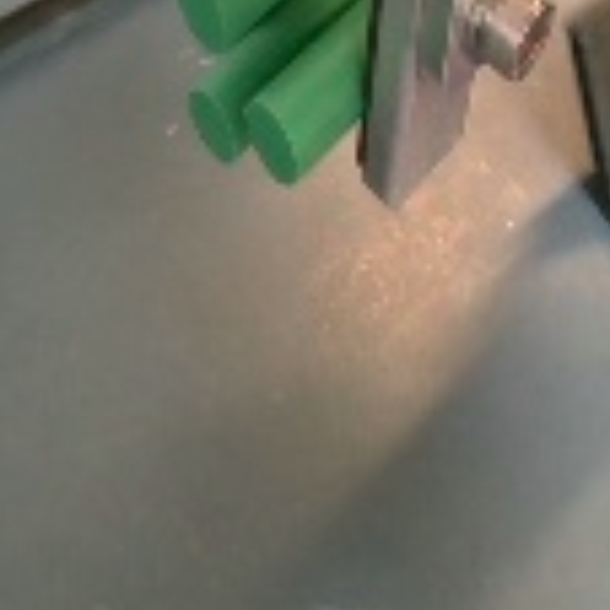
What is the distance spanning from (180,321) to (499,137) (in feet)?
0.349

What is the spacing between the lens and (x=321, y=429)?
0.219 meters

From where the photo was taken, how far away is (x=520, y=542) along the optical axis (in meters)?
0.208

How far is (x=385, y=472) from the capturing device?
0.705ft

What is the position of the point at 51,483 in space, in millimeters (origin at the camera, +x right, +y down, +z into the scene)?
(-64, 33, 212)

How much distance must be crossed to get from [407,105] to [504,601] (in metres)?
0.112

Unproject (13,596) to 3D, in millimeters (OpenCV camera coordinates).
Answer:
(-69, 52, 200)

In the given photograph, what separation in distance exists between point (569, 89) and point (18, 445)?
0.184 metres

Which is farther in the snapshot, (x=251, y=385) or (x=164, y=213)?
(x=164, y=213)

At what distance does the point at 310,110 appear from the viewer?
13.0cm

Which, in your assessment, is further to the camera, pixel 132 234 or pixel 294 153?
pixel 132 234

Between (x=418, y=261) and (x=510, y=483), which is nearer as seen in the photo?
(x=510, y=483)

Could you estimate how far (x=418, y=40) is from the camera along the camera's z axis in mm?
118

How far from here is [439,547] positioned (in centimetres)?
20.7

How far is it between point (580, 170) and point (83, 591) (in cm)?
16.7

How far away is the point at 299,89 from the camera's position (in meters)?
0.130

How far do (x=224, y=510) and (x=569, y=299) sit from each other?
10.4 centimetres

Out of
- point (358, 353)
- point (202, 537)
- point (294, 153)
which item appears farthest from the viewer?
point (358, 353)

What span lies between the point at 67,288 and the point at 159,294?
1.03 inches

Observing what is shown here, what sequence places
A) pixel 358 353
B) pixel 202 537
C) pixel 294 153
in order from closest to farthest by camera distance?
pixel 294 153
pixel 202 537
pixel 358 353

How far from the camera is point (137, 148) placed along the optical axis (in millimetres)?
257

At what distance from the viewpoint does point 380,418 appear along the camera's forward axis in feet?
0.724

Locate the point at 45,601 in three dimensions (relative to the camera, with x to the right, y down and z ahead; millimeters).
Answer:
(-61, 52, 200)
